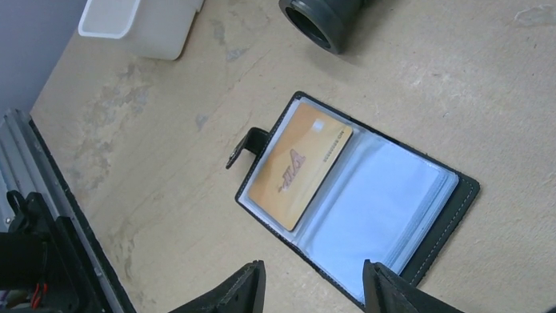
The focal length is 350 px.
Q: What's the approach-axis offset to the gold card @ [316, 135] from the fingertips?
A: I'd say 12.5cm.
